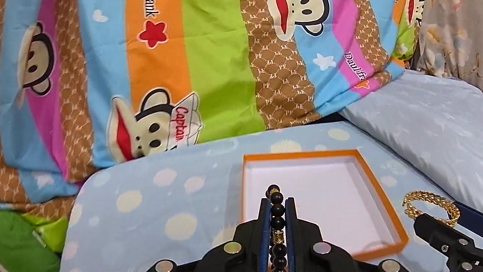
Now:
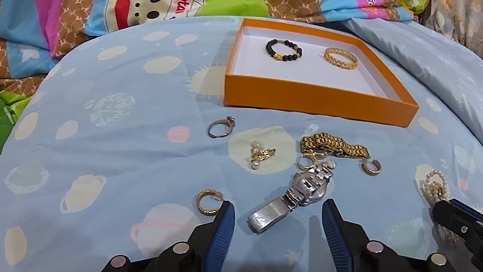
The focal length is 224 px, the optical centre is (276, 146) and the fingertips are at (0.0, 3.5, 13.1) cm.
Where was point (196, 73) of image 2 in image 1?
[213, 237]
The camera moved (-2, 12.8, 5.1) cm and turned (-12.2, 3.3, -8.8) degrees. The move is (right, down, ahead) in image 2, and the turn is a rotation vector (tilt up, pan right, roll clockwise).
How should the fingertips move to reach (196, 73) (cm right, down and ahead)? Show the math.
Match in image 1: (213, 237)
Lens distortion: too large to triangulate
Estimated depth ≈ 23.0 cm
Right of the camera ≈ -9.0 cm
Down from the camera ≈ -8.2 cm
From the fingertips = (right, down, depth) - fingertips = (-9.0, -8.2, 23.0) - (0.0, 3.5, 13.1) = (-9.0, -11.7, 9.9) cm
Would closing now pinch that exact spot? no
